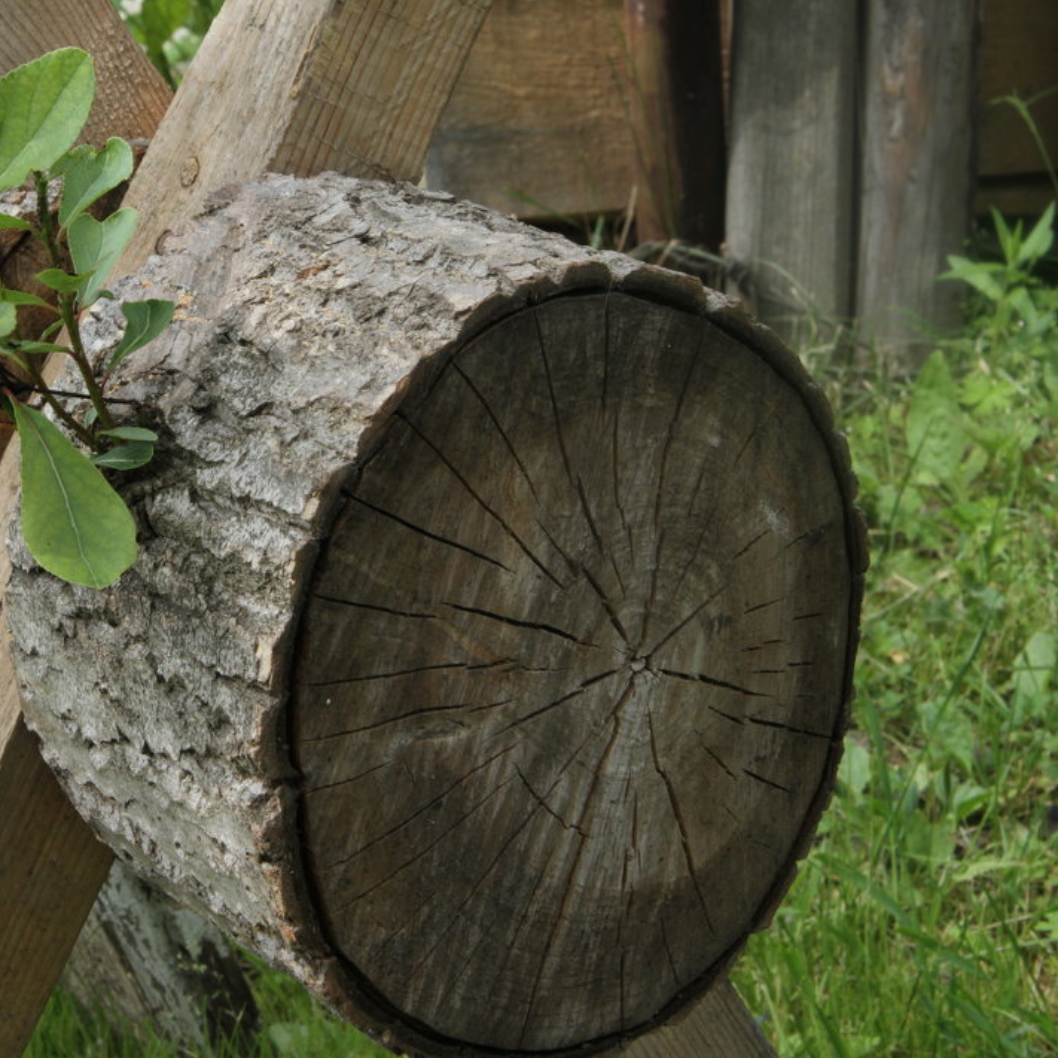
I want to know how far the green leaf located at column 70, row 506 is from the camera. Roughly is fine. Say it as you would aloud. Ninety-two centimetres.
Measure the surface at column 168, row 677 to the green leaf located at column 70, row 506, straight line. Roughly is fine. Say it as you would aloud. Seven centimetres.
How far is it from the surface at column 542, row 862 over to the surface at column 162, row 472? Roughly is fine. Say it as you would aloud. Twenty-one centimetres.
